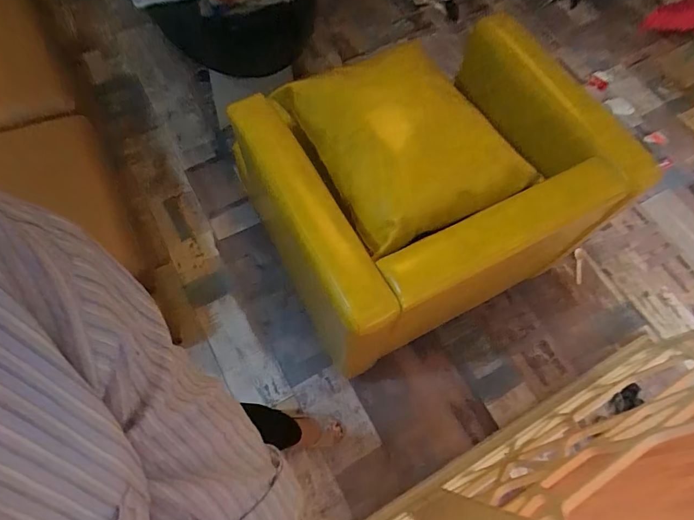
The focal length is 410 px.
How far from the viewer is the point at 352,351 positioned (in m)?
1.307

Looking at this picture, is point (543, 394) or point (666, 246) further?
point (666, 246)

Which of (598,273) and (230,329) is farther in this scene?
(598,273)

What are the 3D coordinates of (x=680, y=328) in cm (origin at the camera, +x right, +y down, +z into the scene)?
(117.8, 24.2, 144.7)

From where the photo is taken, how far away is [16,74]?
132.8cm

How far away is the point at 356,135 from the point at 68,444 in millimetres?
928

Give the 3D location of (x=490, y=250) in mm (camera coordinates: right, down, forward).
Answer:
(308, -21, 886)

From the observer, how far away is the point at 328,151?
1.083 metres

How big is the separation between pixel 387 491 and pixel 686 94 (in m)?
2.166

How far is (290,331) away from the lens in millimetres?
1388

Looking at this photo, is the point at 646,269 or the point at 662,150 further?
the point at 662,150

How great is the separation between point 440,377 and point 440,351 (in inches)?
3.60

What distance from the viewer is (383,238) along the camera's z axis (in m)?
0.921

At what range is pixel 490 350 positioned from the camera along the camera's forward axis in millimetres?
1407

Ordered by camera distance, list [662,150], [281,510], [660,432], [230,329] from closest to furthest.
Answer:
[281,510]
[660,432]
[230,329]
[662,150]

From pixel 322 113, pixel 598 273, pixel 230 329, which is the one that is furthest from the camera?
pixel 598 273

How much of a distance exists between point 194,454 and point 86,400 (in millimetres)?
130

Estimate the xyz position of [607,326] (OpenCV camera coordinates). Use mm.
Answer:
(923, 235, 1455)

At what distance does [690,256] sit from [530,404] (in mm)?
921

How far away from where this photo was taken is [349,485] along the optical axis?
1.229 m

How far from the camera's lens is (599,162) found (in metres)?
0.934

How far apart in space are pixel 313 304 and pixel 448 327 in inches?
19.09

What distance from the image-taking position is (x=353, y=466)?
1265 millimetres
